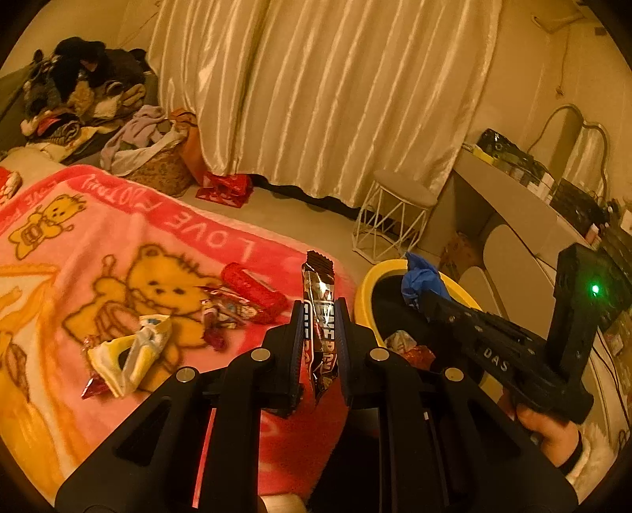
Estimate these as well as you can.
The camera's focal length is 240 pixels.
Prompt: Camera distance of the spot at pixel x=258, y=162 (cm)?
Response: 142.3 cm.

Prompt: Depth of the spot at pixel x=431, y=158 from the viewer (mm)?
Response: 1194 mm.

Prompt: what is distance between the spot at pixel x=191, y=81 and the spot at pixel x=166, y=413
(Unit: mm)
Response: 1720 mm.

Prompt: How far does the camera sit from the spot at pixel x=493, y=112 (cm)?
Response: 98.1 cm.

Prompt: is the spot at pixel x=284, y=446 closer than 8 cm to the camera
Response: Nope.

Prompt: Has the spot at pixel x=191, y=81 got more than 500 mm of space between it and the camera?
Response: Yep.

